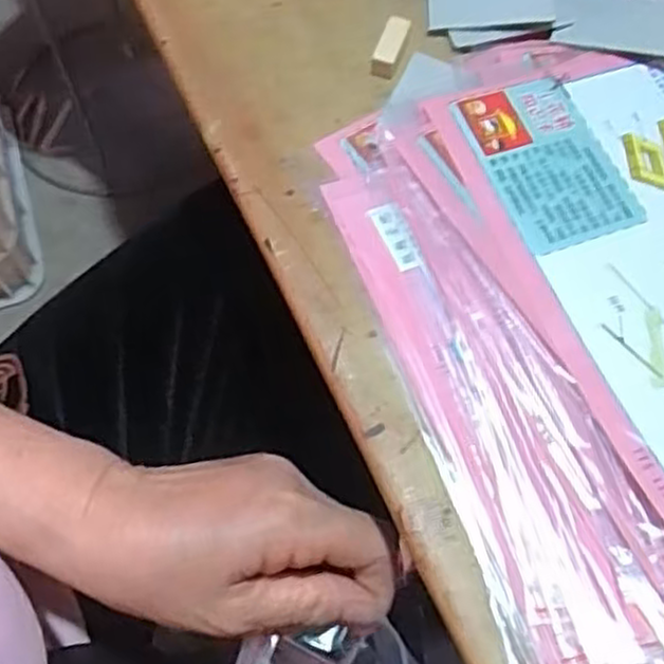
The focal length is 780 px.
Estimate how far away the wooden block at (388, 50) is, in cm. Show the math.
Opposite edges: (401, 17), (377, 76)
Actual size: about 3.0 cm
Size in pixels = sqrt((401 - 377)^2 + (76 - 17)^2) = 64 px
Distance from the camera = focal length * actual size / size in pixels = 780 * 3.0 / 64 = 36.6 cm
